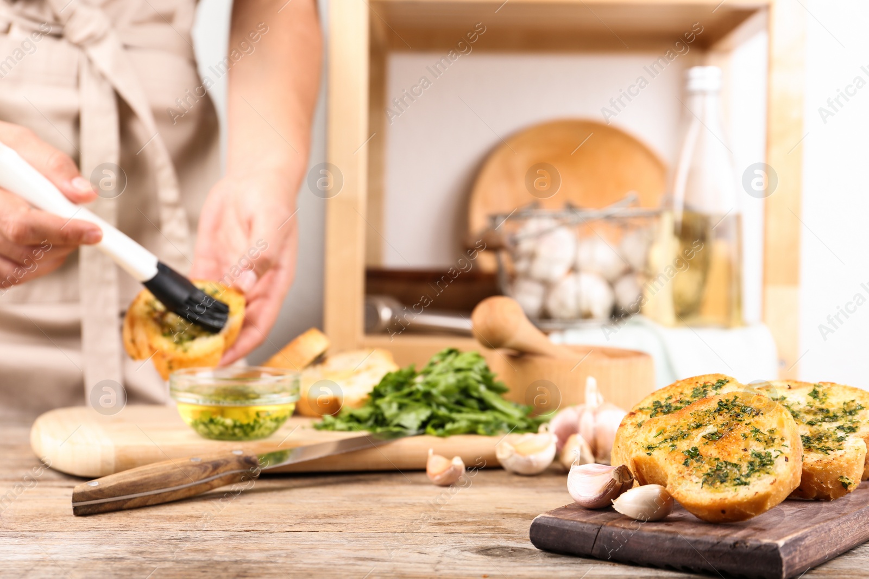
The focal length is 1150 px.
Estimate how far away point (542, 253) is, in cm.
97.4
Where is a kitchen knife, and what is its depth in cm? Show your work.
Position in the image: (202, 474)
Endpoints: (72, 500), (416, 432)
Apparent size = sqrt((416 - 72)^2 + (500 - 432)^2) = 351 px
Actual size: about 21.5 cm
Distance from the camera = focal length * actual size / apparent size = 1150 * 21.5 / 351 = 70.4 cm
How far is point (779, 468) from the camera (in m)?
0.615
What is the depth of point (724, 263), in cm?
98.7
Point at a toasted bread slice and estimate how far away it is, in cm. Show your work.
Position in the image: (720, 456)
Endpoints: (628, 456), (800, 456)
Apparent size = 800 - 628 = 172 px
Actual size: about 9.4 cm
Distance from the camera = focal length * actual size / apparent size = 1150 * 9.4 / 172 = 62.8 cm
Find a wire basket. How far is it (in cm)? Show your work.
Position in the image: (574, 261)
Endpoints: (498, 270), (647, 253)
Apparent size = sqrt((647 - 498)^2 + (270 - 253)^2) = 150 px
Actual size: about 12.8 cm
Distance from the camera = focal length * actual size / apparent size = 1150 * 12.8 / 150 = 98.1 cm
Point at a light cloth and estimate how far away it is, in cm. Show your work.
Position in the image: (688, 349)
Endpoints: (549, 335), (777, 360)
Apparent size = sqrt((777 - 549)^2 + (360 - 335)^2) = 229 px
Actual size: about 19.0 cm
Distance from the camera = focal length * actual size / apparent size = 1150 * 19.0 / 229 = 95.4 cm
